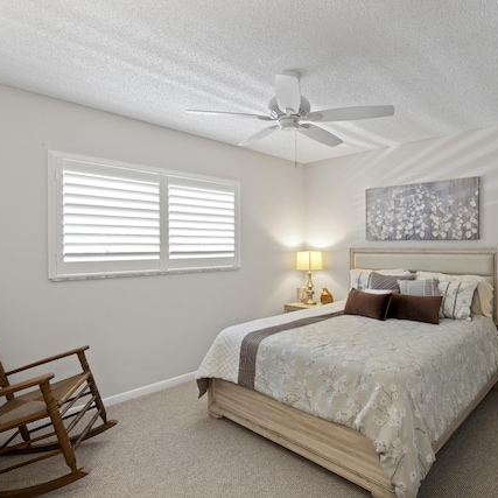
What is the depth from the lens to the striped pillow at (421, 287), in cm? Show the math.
Edge pixels: (399, 288), (438, 286)
Physical size across the view: about 35.3 cm
Apparent size = sqrt((438 - 399)^2 + (288 - 286)^2) = 39 px
Focal length: about 370 px
Distance from the camera = focal length * physical size / apparent size = 370 * 35.3 / 39 = 334.9 cm
